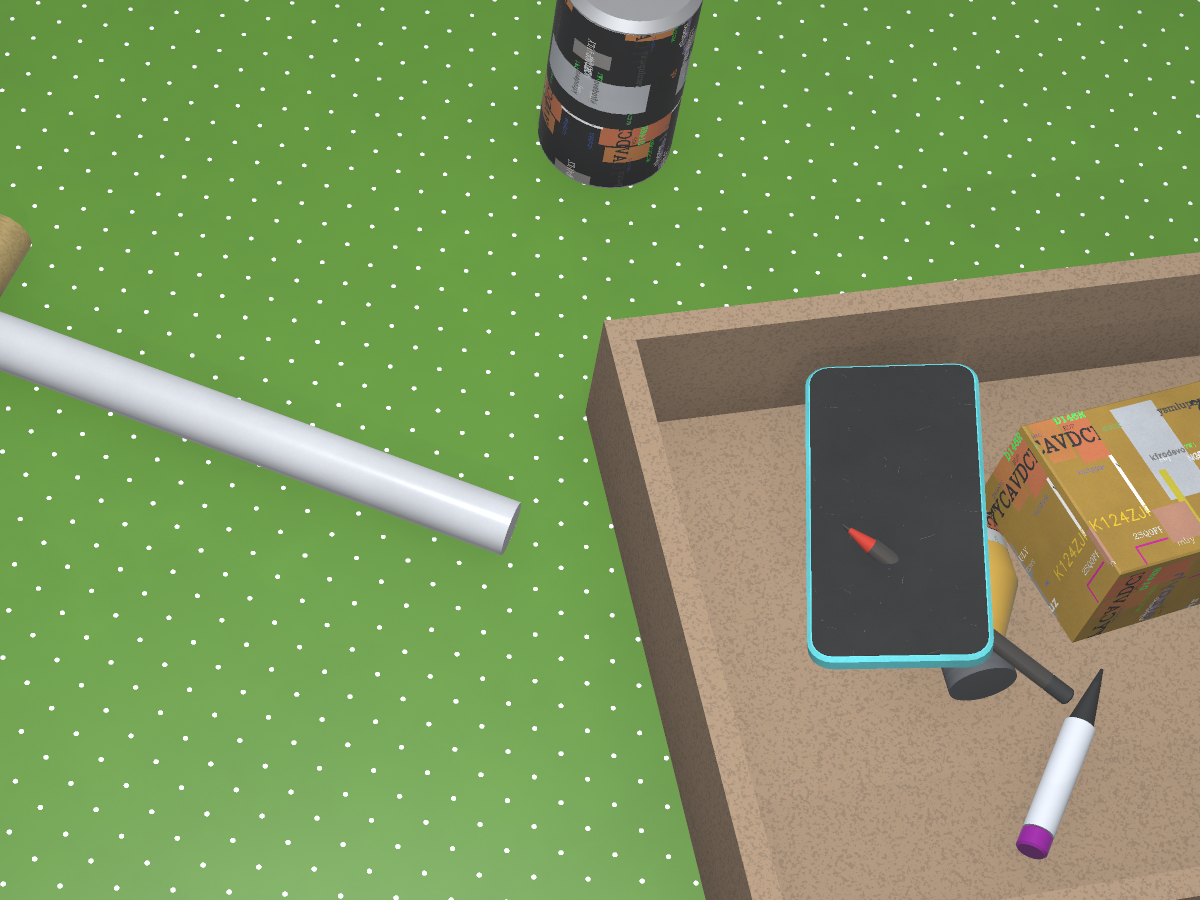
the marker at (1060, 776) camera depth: 112 cm
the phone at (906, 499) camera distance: 112 cm
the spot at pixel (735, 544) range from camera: 118 cm
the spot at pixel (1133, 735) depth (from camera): 115 cm
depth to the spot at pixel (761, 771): 112 cm
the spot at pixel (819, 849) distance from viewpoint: 110 cm
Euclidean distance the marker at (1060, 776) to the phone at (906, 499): 13 cm
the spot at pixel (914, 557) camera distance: 110 cm
